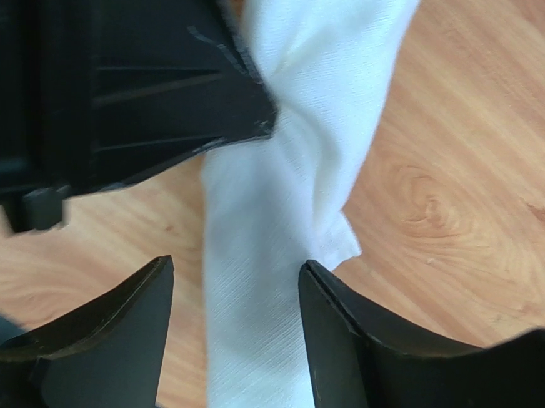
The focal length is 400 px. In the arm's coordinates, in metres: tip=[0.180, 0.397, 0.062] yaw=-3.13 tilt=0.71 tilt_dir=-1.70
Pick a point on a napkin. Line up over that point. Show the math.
Napkin: pixel (283, 225)
Where the gripper would land: (231, 261)
Gap right in the picture ≈ 0.020 m
Gap up in the picture ≈ 0.015 m
Picture right, in the arm's axes = (cos(yaw), sin(yaw)) = (cos(-3.13), sin(-3.13)) = (-1.000, -0.012)
Picture up, in the arm's axes = (-sin(yaw), cos(yaw)) = (0.012, -1.000)
Move = gap right * picture right + gap up * picture up = 0.020 * (-1.000, -0.012) + 0.015 * (0.012, -1.000) = (-0.020, -0.015) m
Goal = tip + move = (0.180, 0.397) + (-0.020, -0.015) = (0.160, 0.382) m
Distance to move = sqrt((-0.020)^2 + (-0.015)^2) = 0.025 m
Lined up before the move (within 0.02 m)? 0.025 >= 0.02, so no
